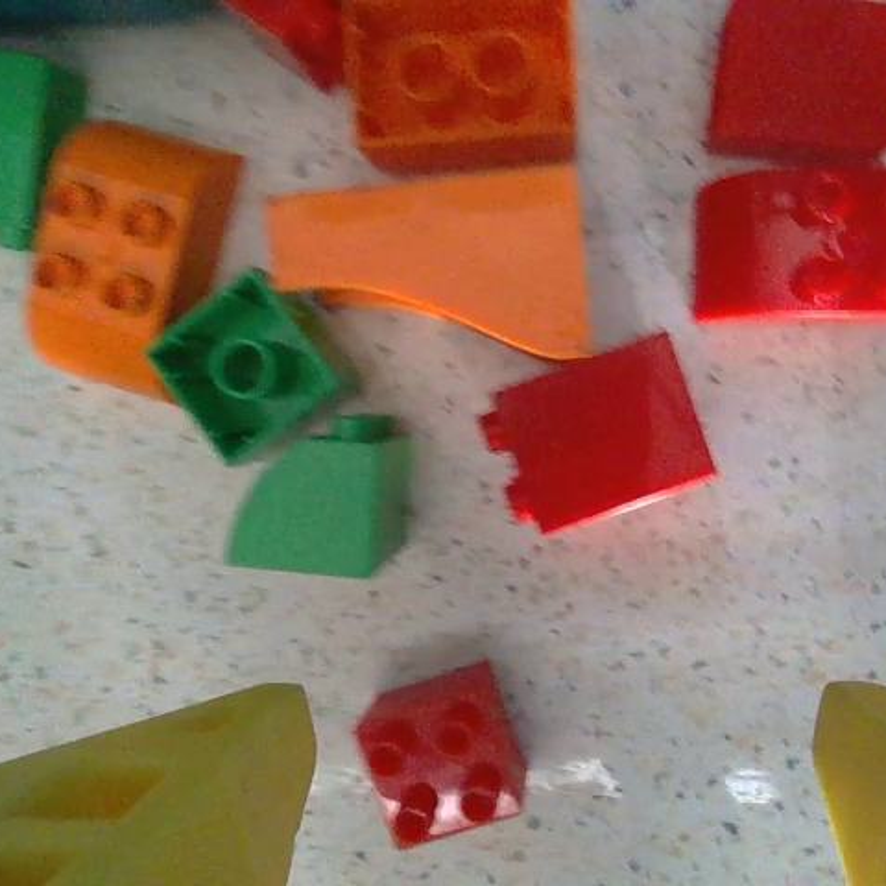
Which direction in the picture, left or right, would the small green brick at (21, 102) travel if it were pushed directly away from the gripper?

left

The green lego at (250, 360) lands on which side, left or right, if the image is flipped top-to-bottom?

left

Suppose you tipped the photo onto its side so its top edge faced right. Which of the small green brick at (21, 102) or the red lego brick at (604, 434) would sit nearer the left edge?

the red lego brick

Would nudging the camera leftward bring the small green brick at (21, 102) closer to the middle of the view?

yes

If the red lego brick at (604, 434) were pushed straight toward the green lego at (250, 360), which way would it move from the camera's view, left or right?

left

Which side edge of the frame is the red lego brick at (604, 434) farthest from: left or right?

left

